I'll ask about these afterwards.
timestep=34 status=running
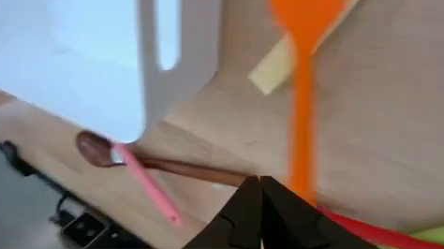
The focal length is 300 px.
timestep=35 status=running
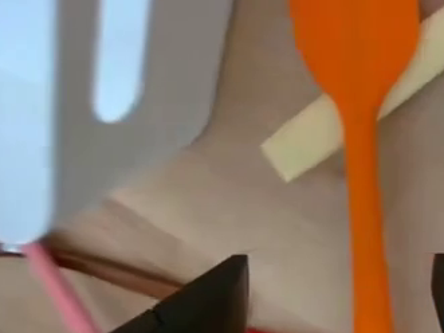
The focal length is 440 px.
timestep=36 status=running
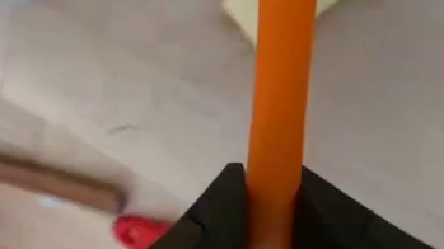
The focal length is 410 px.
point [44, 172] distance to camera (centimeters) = 17.5
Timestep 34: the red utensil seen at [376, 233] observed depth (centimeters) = 18.6
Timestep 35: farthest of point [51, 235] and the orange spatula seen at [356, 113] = point [51, 235]
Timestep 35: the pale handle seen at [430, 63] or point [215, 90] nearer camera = pale handle seen at [430, 63]
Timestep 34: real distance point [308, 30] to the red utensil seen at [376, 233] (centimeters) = 13.3
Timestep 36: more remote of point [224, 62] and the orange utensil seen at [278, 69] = point [224, 62]
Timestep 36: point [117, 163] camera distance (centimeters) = 16.4
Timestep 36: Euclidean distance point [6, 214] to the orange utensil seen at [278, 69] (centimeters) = 18.0
